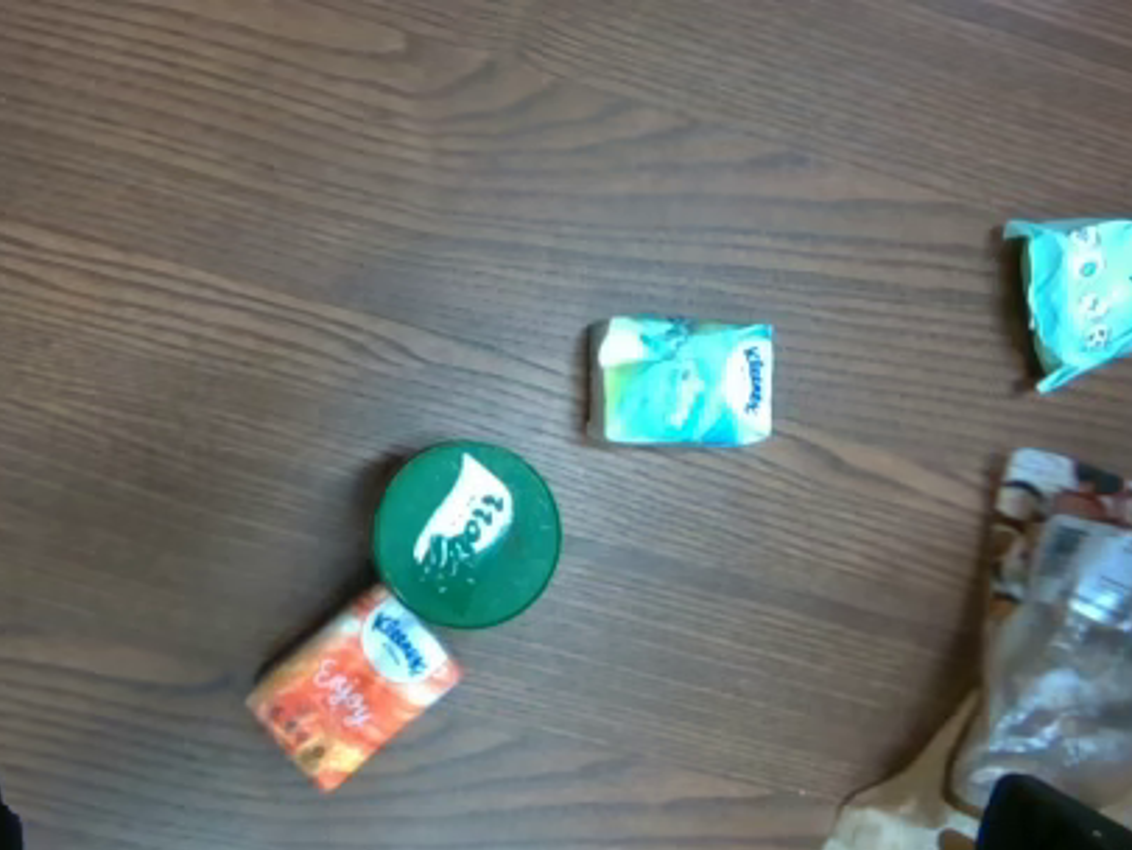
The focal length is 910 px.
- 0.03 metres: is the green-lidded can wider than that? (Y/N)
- Y.
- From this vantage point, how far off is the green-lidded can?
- 0.307 metres.
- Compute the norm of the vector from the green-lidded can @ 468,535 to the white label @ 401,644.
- 0.079 metres.
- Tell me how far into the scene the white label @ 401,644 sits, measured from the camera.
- 0.366 metres.
